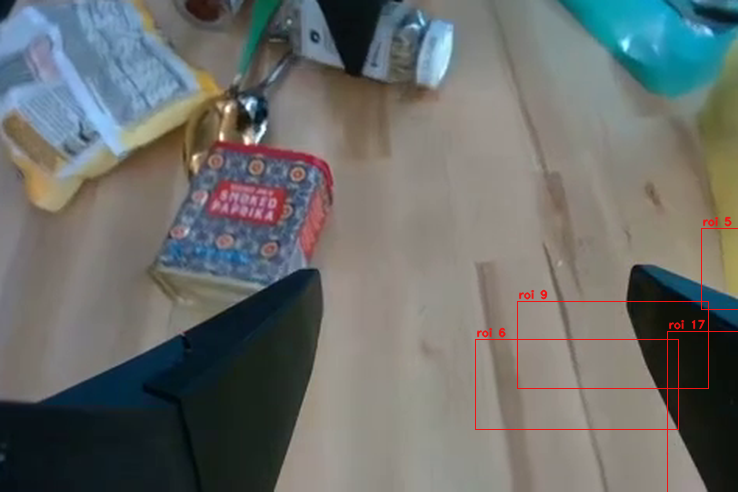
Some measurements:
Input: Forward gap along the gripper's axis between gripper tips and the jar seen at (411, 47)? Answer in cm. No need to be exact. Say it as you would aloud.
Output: twenty-five centimetres
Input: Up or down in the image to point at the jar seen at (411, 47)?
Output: up
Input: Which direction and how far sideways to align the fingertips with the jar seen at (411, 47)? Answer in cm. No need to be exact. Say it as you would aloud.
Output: left: three centimetres
